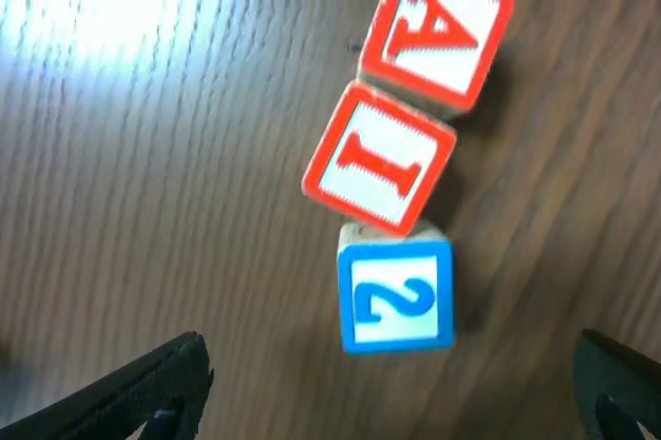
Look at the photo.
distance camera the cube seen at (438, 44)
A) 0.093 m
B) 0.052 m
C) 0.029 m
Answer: A)
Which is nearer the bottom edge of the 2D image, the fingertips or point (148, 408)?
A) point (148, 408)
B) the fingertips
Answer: A)
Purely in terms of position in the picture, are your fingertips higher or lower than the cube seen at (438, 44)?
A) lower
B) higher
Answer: A)
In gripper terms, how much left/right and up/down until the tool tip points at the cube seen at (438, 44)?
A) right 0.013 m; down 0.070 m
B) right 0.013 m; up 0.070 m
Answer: B)
